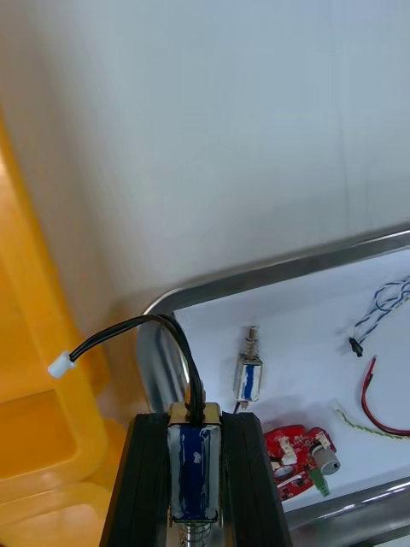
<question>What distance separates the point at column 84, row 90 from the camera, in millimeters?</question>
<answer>190 mm</answer>
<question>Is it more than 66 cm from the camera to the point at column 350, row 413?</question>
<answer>no</answer>
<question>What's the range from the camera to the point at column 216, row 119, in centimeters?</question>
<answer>20.4 cm</answer>
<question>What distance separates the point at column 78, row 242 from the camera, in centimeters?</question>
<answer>21.0 cm</answer>
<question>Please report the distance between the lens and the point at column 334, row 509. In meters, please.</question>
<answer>0.287 m</answer>
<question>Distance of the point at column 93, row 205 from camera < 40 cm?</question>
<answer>yes</answer>
